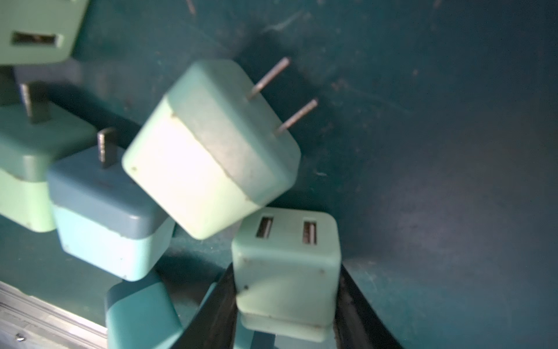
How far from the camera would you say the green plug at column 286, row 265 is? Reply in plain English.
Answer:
It's 0.069 meters away.
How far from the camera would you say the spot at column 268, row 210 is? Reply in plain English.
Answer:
It's 0.086 meters away.
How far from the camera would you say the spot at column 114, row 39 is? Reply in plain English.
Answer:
It's 0.073 meters away.
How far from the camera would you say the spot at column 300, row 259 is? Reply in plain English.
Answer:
It's 0.069 meters away.
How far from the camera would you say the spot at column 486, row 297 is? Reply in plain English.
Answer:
It's 0.092 meters away.
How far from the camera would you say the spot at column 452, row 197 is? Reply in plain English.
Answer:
It's 0.076 meters away.
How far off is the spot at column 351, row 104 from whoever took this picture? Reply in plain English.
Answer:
Close to 0.069 meters.
